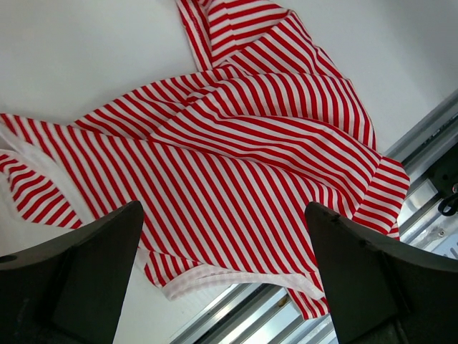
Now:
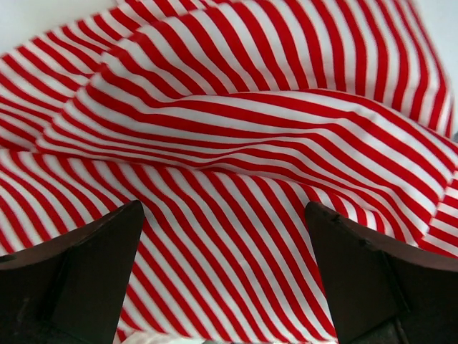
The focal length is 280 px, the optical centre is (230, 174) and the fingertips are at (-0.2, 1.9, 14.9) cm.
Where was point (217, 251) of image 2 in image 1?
[247, 209]
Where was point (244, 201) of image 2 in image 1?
[264, 179]
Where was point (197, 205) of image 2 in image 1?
[236, 180]
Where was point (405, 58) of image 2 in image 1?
[346, 106]
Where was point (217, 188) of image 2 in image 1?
[249, 171]
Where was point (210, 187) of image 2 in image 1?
[245, 170]
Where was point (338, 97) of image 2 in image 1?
[314, 122]
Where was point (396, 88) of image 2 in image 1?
[344, 121]
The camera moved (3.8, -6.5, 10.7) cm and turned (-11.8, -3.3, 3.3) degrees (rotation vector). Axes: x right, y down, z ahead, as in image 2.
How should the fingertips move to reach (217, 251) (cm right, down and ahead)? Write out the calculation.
In image 1: (247, 209)
Lens distortion: small
With the camera's turn undone = (247, 209) rotated by (11.8, 3.3, -3.3) degrees = (264, 150)
Shift in y = 150 - 251 = -101 px
Pixels from centre = 150 - 174 = -24 px
Depth = (focal length × move down - pixels from centre × move ahead) / shift = (280 × (-6.5) - (-24) × 10.7) / (-101) = (-1820 - (-256.8)) / (-101) = -1563.2 / (-101) = 15.5 cm
Right of the camera = (x - centre x) × depth / focal length = (217 - 230) × 15.5 / 280 = -0.7 cm
Down from the camera = (y - centre y) × depth / focal length = (251 - 174) × 15.5 / 280 = 4.3 cm
From the fingertips = (right, down, depth) - fingertips = (-0.7, 4.3, 15.5) - (-0.2, 1.9, 14.9) = (-0.5, 2.4, 0.6) cm
Would closing now pinch that exact spot? no
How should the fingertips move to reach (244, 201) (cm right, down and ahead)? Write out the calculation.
In image 1: (264, 179)
Lens distortion: small
With the camera's turn undone = (264, 179) rotated by (11.8, 3.3, -3.3) degrees = (280, 118)
Shift in y = 118 - 201 = -83 px
Pixels from centre = 118 - 174 = -56 px
Depth = (focal length × move down - pixels from centre × move ahead) / shift = (280 × (-6.5) - (-56) × 10.7) / (-83) = (-1820 - (-599.2)) / (-83) = -1220.8 / (-83) = 14.7 cm
Right of the camera = (x - centre x) × depth / focal length = (244 - 230) × 14.7 / 280 = 0.7 cm
Down from the camera = (y - centre y) × depth / focal length = (201 - 174) × 14.7 / 280 = 1.4 cm
From the fingertips = (right, down, depth) - fingertips = (0.7, 1.4, 14.7) - (-0.2, 1.9, 14.9) = (0.9, -0.5, -0.2) cm
Would closing now pinch that exact spot? yes
